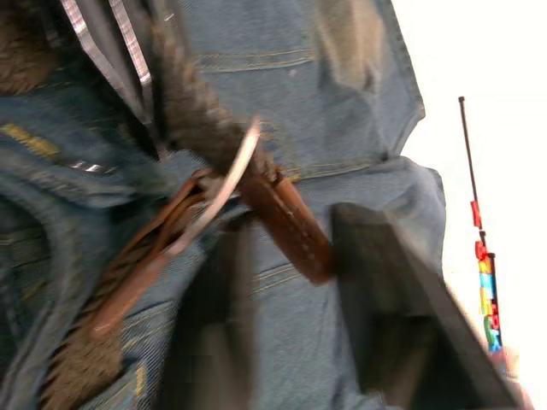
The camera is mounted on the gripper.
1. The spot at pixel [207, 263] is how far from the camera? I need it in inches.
Roughly 3in from the viewpoint.
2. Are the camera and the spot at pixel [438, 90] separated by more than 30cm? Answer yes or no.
Yes
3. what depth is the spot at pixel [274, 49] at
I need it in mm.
Around 226mm.
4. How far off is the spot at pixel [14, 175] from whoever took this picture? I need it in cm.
Somewhere near 10cm.
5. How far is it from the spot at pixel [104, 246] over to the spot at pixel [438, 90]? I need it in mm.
Straight line: 504mm.
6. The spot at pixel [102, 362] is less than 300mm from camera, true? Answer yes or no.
Yes
